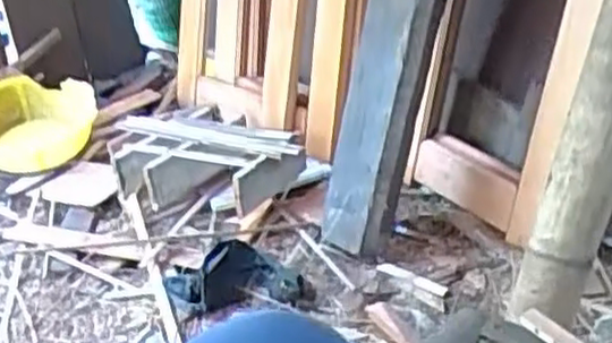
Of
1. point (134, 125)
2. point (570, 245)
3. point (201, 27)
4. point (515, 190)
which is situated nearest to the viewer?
point (570, 245)

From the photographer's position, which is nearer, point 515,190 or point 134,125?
point 515,190

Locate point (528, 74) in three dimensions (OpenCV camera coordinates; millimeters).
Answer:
(427, -187, 1605)

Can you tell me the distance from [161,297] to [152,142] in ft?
1.220

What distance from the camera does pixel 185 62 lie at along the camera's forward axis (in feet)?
6.717

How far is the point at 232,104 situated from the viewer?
1829 millimetres

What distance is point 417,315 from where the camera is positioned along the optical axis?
123.3 centimetres

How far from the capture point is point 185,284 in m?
1.302

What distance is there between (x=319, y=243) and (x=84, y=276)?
393 millimetres

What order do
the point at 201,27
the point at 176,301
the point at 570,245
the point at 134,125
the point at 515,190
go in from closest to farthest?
the point at 570,245
the point at 176,301
the point at 515,190
the point at 134,125
the point at 201,27

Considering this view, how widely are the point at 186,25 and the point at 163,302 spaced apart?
940 mm

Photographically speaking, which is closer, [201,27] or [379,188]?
[379,188]

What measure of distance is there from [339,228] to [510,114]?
0.408 metres

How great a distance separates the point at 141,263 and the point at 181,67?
0.797 meters

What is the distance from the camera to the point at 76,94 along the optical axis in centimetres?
180.2

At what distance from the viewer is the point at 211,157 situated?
1.495m

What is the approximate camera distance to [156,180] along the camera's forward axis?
152.5 cm

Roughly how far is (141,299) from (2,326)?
210mm

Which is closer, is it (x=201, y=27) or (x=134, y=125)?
(x=134, y=125)

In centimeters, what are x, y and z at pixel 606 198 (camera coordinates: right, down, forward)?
(34.6, 3.1, 95.3)

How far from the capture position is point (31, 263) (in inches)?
56.50

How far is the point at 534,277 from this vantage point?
1.046 meters

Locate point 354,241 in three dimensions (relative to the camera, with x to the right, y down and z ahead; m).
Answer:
(0.079, 0.115, 1.367)
